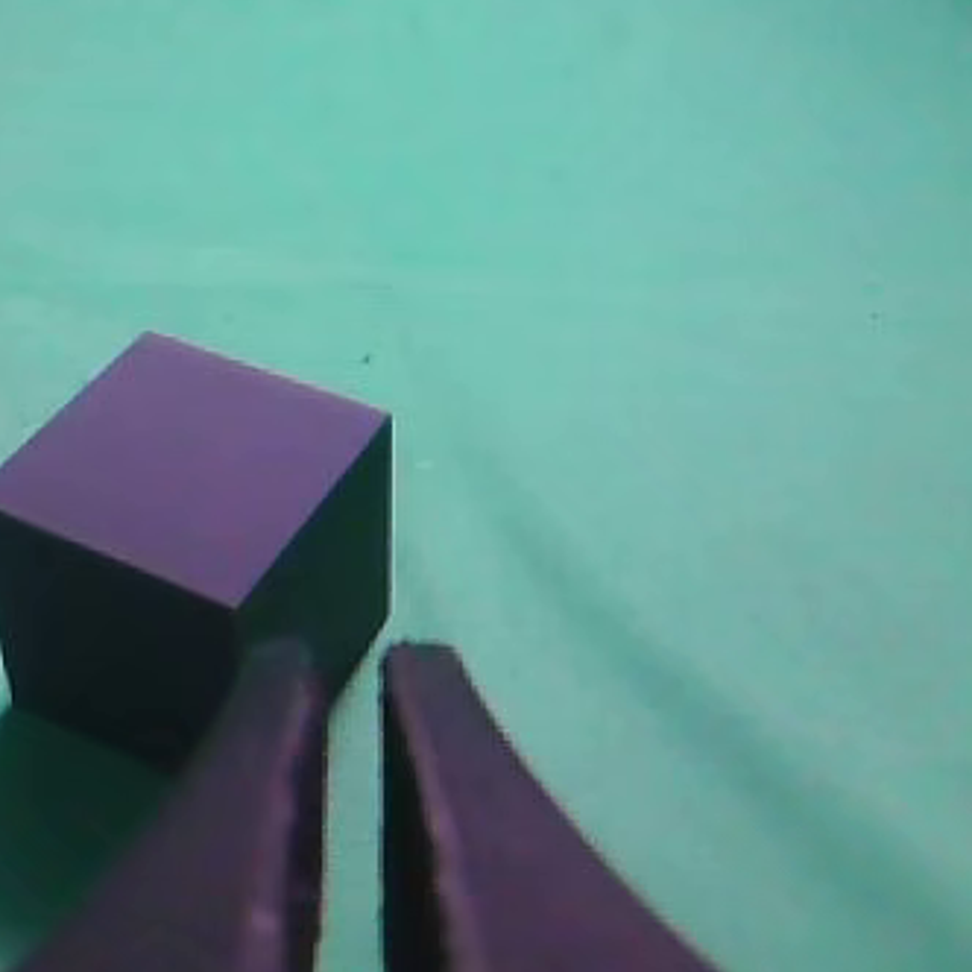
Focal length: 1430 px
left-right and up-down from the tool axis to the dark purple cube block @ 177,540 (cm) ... left by 3 / down by 6
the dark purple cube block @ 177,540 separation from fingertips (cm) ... 12
